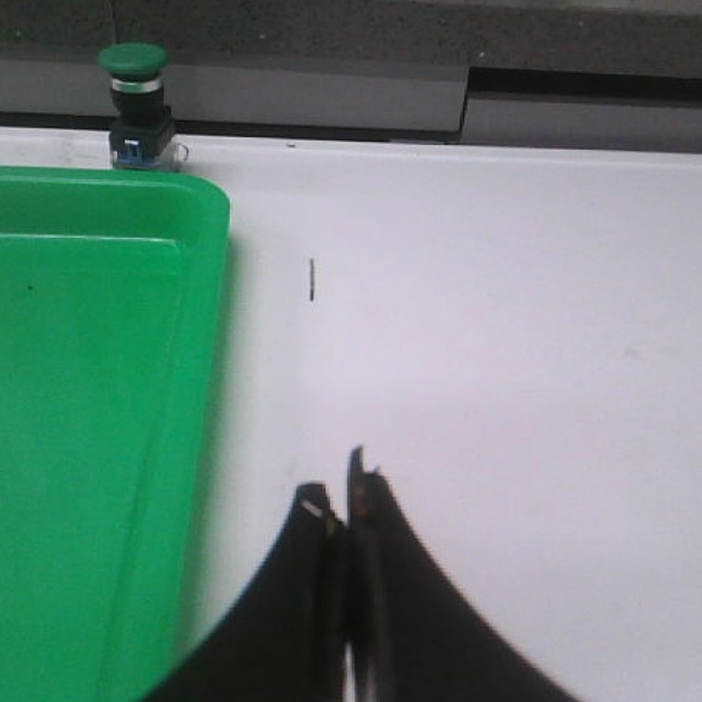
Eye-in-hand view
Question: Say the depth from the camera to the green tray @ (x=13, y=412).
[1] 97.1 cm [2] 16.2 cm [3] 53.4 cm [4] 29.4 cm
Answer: 4

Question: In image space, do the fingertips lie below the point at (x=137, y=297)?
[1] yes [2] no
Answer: 1

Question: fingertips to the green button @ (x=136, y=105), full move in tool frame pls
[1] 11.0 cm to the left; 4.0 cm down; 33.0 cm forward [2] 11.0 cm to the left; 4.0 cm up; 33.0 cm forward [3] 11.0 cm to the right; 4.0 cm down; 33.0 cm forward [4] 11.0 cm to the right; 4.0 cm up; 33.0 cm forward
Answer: 2

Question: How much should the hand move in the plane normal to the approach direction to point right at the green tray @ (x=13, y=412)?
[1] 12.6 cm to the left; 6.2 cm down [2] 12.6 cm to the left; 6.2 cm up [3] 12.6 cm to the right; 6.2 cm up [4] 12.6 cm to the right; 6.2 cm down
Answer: 1

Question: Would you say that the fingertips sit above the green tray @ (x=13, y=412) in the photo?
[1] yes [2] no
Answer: 2

